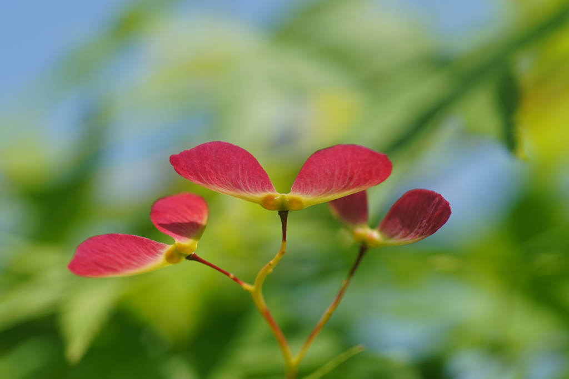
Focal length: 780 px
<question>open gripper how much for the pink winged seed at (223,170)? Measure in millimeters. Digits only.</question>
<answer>7</answer>
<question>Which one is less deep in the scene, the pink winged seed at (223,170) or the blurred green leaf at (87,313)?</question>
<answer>pink winged seed</answer>
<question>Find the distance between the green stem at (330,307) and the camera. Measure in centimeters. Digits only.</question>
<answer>11.8</answer>
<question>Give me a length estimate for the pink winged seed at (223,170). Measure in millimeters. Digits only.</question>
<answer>14</answer>
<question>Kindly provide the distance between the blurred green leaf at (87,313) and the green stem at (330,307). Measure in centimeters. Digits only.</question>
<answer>7.1</answer>
